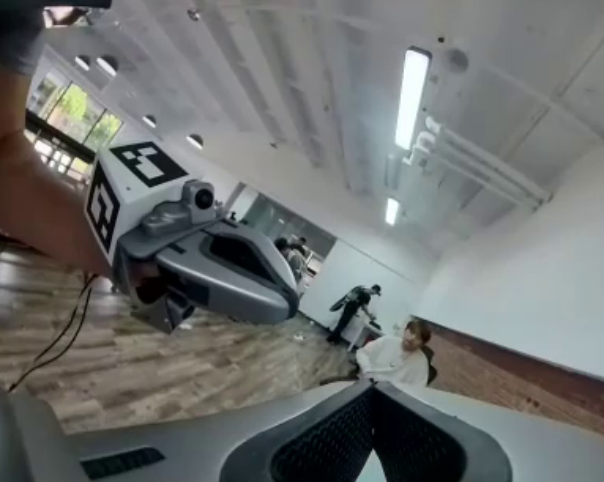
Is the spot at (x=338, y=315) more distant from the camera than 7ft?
yep
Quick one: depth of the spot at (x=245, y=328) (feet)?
10.5ft
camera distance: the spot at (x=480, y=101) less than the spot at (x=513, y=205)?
yep
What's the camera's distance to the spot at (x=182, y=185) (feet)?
0.7ft
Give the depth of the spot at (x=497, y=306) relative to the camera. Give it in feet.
4.6ft
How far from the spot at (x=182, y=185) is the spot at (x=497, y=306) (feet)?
6.8ft
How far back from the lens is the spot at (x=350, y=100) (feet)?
9.7ft
